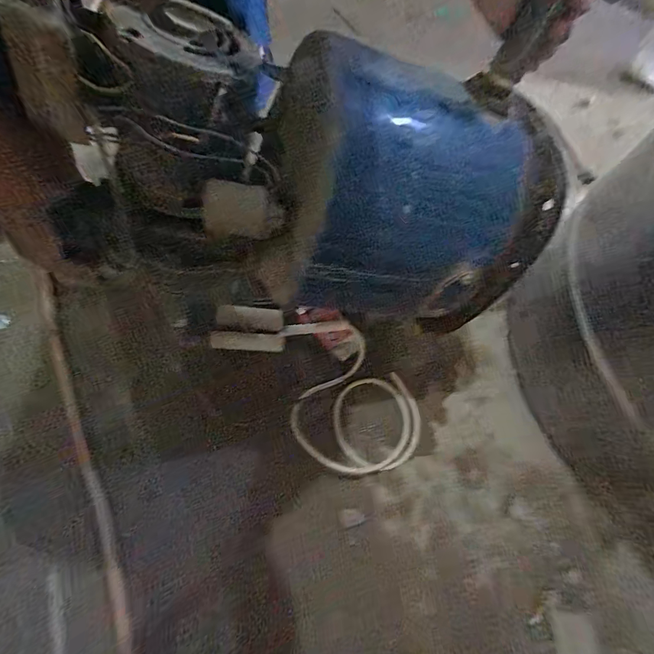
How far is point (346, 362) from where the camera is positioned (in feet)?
2.405

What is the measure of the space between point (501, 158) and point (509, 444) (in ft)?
1.750

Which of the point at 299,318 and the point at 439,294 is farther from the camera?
the point at 299,318

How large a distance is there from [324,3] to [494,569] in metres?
1.799

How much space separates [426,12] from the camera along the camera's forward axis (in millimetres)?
1309

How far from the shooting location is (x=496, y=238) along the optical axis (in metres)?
0.442

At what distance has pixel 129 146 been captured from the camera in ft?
1.374

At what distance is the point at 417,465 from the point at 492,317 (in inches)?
14.00

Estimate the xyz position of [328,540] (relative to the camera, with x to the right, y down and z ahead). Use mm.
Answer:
(3, 363, 622)

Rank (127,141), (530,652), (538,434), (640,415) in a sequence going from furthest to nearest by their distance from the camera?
(538,434), (530,652), (640,415), (127,141)

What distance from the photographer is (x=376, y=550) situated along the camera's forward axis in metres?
0.632

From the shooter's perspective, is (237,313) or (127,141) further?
(237,313)

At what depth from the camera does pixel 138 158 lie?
0.426 m

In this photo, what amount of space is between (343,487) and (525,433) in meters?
0.375

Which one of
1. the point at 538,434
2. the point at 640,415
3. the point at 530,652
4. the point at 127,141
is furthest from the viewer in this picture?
the point at 538,434

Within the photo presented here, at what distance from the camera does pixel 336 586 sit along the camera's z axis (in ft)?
1.944

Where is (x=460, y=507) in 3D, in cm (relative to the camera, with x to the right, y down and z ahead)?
(24.3, 32.8, 66.5)

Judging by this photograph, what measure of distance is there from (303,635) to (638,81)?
1650 mm

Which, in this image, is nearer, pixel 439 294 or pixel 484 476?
pixel 439 294

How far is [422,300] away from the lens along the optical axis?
1.599ft

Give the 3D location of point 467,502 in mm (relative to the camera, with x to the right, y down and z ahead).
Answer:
(257, 322, 668)

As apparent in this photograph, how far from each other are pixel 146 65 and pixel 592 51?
1393mm

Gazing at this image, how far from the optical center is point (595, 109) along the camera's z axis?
3.762 feet
